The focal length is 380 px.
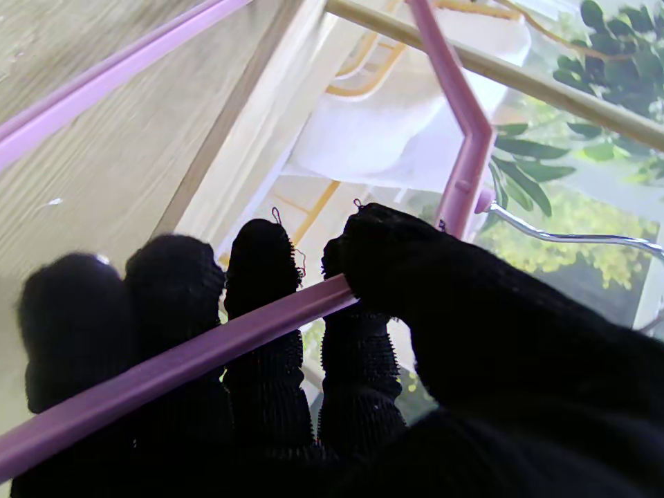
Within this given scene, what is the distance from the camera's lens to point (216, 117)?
0.927ft

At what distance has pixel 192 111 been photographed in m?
0.252

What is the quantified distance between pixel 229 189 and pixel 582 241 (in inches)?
16.38

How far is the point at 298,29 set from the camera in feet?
0.990

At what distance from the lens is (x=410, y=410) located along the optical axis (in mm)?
435

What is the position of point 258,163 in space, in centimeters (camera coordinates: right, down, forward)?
(-7.7, -8.8, 38.4)

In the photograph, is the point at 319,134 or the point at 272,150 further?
the point at 319,134

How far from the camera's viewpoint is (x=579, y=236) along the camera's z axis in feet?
1.598

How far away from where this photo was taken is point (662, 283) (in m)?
0.467

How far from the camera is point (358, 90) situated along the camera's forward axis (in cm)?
53.0

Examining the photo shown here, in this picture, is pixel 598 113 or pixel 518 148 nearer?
pixel 598 113

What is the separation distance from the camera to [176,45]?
207 millimetres

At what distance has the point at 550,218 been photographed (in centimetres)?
49.6

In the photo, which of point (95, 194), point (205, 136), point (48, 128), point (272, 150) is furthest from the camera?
point (272, 150)

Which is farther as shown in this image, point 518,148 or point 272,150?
point 518,148

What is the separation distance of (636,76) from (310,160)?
436 mm

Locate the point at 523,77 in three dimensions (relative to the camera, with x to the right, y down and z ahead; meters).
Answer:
(0.137, -0.125, 0.293)

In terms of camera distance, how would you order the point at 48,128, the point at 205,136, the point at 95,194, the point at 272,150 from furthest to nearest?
the point at 272,150
the point at 205,136
the point at 95,194
the point at 48,128

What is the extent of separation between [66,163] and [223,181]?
143mm

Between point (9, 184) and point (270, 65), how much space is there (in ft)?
0.669

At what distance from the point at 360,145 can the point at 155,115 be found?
0.331m

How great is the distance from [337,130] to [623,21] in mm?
408

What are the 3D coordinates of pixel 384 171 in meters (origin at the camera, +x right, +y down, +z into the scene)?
(0.066, -0.100, 0.505)
